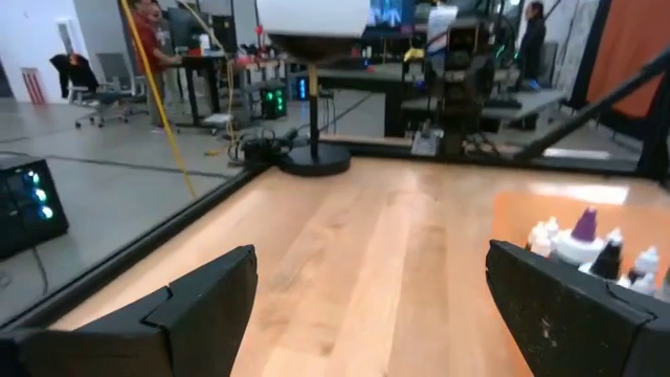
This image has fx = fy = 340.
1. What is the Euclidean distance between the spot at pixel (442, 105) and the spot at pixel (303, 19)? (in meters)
approx. 0.32 m
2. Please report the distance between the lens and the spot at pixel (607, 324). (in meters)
approx. 0.06 m
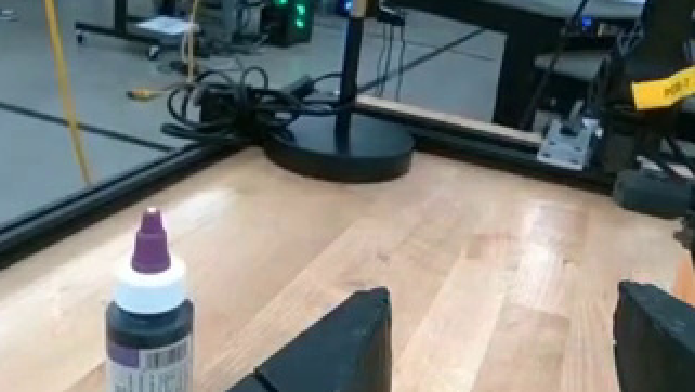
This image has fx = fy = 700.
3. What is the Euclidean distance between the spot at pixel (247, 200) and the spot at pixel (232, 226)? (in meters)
approx. 0.05 m
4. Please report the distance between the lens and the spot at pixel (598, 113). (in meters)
approx. 0.71 m
